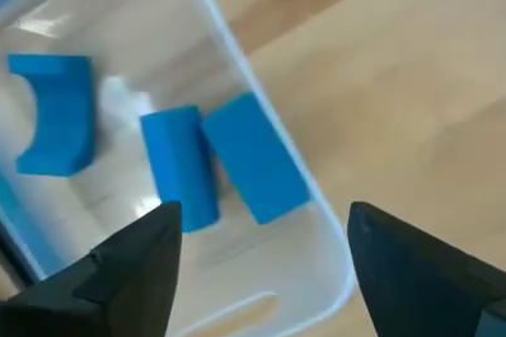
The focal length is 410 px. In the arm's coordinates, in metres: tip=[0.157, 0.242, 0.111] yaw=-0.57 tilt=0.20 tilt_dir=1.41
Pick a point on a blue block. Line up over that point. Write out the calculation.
Blue block: at (263, 173)
Where the gripper would land: (271, 159)
Gap right in the picture ≈ -0.004 m
Gap up in the picture ≈ -0.007 m
Picture right, in the arm's axes = (cos(yaw), sin(yaw)) = (cos(-0.57), sin(-0.57)) = (0.842, -0.540)
Picture up, in the arm's axes = (-sin(yaw), cos(yaw)) = (0.540, 0.842)
Move = gap right × picture right + gap up × picture up = -0.004 × (0.842, -0.540) + (-0.007) × (0.540, 0.842) = (-0.007, -0.004) m
Goal = tip + move = (0.157, 0.242) + (-0.007, -0.004) = (0.150, 0.238) m
Distance to move = √((-0.007)² + (-0.004)²) = 0.008 m
Already lined up (within 0.02 m)? 0.008 < 0.02, so yes
